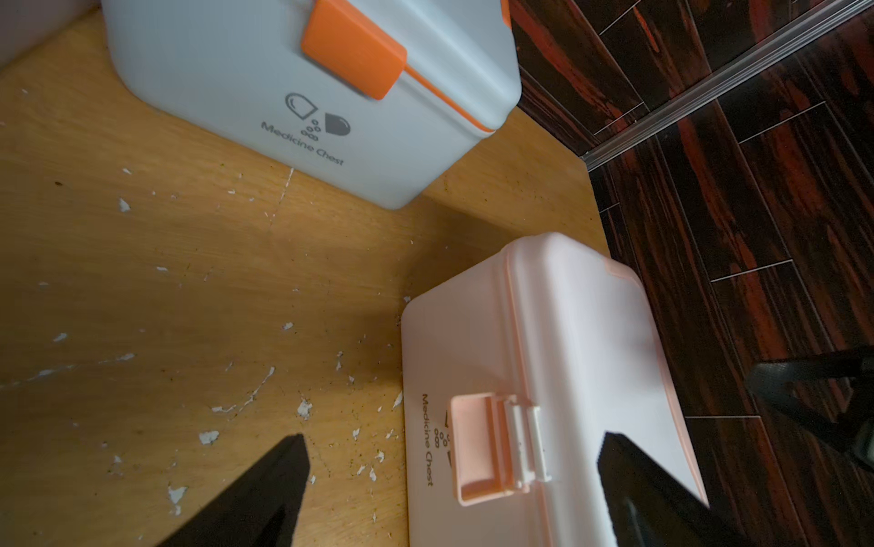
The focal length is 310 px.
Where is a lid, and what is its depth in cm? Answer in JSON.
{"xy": [447, 42], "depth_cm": 16.3}
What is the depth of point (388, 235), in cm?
29.2
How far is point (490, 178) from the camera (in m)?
0.448
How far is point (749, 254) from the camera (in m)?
0.549
